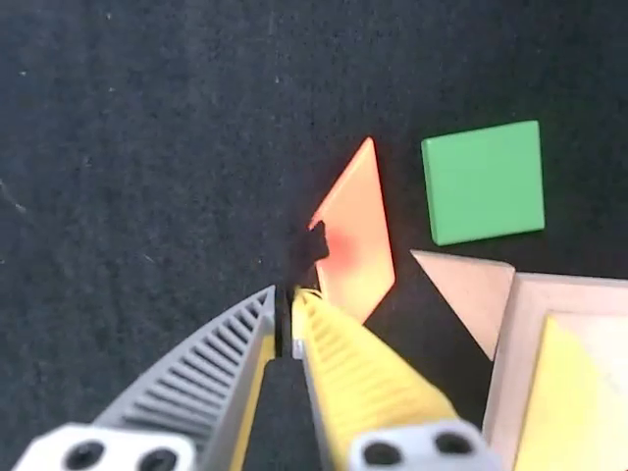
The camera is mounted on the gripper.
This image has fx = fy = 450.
What's the distance from my viewpoint to the spot at <159, 205>? Give it in cm.
Around 14.6 centimeters.
Is the spot at <170, 73> out past 6 centimeters from the camera? Reply YES or NO.
YES
What is the distance between the camera and the spot at <252, 79>? Give it in cm.
13.8 centimeters.
Camera distance of the spot at <178, 287>? Give it in cm.
The depth is 15.2 centimeters.
What is the depth value of the spot at <314, 227>? Give it in cm.
Somewhere near 14.8 centimeters.
distance from camera to the spot at <192, 331>? Give it in cm.
About 15.6 centimeters from the camera.
